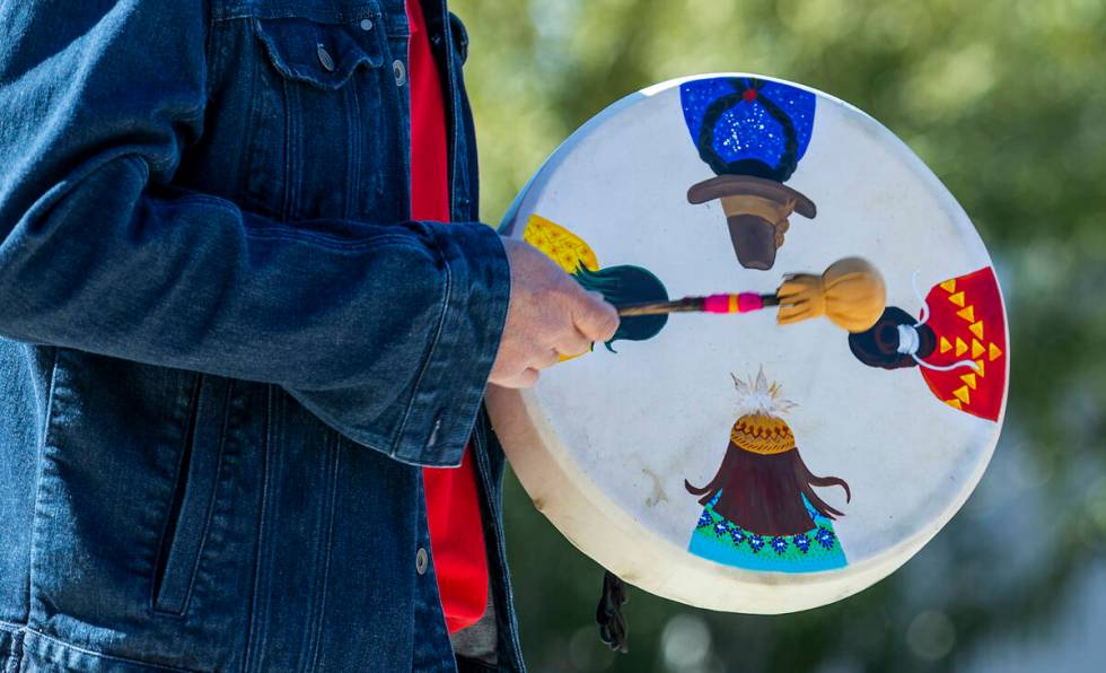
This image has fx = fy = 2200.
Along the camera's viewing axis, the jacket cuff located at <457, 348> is 134.6 cm out.
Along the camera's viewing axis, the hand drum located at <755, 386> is 164.9 cm out.
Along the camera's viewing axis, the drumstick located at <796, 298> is 160.6 cm out.
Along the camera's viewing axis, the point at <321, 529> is 135.8 cm out.
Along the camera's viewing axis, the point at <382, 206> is 141.9 cm out.
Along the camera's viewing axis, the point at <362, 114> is 141.3 cm out.
